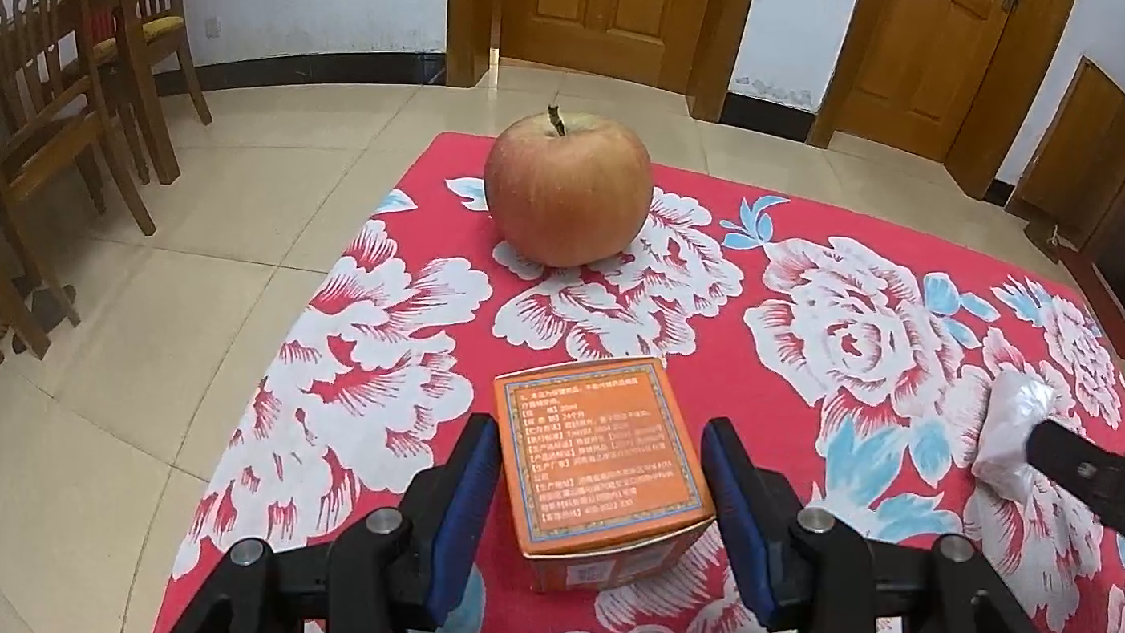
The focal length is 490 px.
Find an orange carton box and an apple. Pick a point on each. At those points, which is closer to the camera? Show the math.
Orange carton box: at (603, 468), depth: about 10.6 cm
Apple: at (568, 191), depth: about 17.7 cm
Compare the depths: 10.6 < 17.7
Closer to the camera: orange carton box
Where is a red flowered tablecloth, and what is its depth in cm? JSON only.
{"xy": [851, 331], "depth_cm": 21.5}
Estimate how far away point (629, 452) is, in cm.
10.9
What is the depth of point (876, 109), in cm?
177.0
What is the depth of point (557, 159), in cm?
17.6
